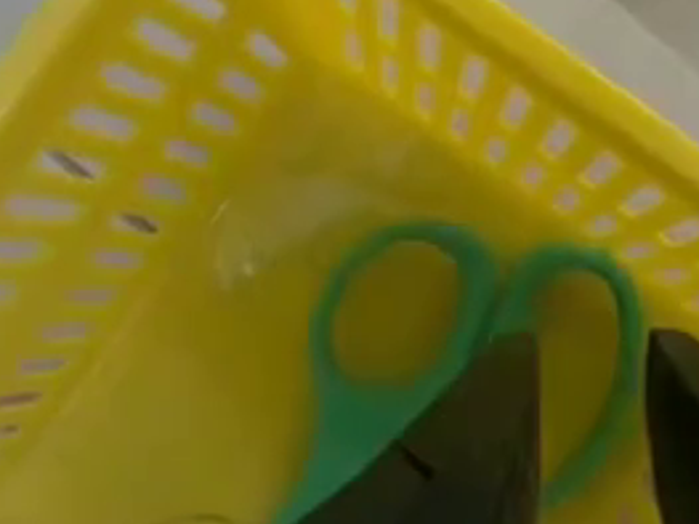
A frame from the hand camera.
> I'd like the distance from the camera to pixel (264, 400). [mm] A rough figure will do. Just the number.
164
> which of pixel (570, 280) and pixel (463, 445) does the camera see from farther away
pixel (570, 280)
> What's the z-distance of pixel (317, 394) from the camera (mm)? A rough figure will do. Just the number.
162
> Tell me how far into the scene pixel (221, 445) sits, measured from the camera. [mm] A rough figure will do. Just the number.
166
